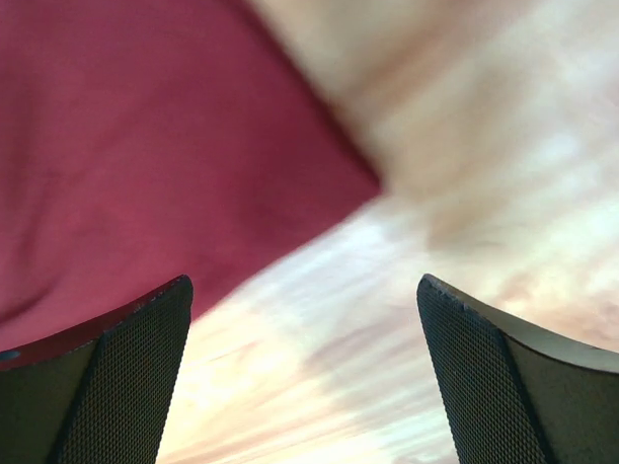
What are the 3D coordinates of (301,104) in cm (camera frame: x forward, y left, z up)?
(14.2, 0.3, 4.6)

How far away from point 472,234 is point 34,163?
0.668ft

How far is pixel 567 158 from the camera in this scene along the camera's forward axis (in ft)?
0.419

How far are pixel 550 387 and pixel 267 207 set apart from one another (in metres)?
0.120

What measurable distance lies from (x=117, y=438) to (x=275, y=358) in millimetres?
123

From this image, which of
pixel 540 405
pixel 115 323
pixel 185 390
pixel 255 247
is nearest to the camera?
pixel 540 405

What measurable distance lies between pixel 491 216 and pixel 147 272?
6.50 inches

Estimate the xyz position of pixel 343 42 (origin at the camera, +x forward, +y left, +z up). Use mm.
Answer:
(129, -11, 63)

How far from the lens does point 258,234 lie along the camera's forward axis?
174 mm

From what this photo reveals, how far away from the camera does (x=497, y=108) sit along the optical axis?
0.415 feet

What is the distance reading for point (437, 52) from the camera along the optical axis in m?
0.124

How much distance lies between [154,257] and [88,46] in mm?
98

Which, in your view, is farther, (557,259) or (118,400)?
(557,259)

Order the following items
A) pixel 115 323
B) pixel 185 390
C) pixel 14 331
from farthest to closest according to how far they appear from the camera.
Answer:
pixel 14 331 > pixel 185 390 > pixel 115 323

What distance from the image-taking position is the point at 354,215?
0.158m

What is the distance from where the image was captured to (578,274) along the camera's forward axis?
0.473ft

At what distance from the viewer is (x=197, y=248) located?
187 millimetres

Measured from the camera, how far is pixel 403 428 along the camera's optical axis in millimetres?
208

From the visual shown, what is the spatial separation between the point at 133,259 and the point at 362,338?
123 mm

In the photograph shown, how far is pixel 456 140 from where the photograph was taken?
0.441 ft

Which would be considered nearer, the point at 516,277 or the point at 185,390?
the point at 516,277

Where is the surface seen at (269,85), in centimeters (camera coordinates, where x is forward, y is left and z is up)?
(14.2, 1.4, 5.3)

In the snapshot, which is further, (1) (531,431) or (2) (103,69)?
(2) (103,69)
